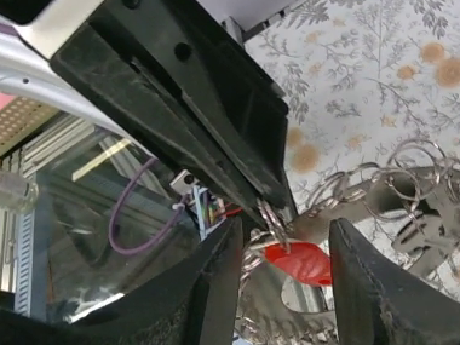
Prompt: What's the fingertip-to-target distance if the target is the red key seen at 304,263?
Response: 39 millimeters

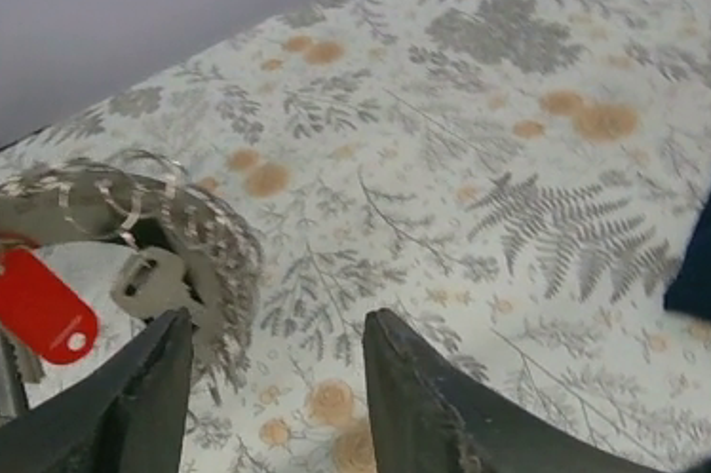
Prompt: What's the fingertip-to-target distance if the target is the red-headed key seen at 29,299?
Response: 105 millimeters

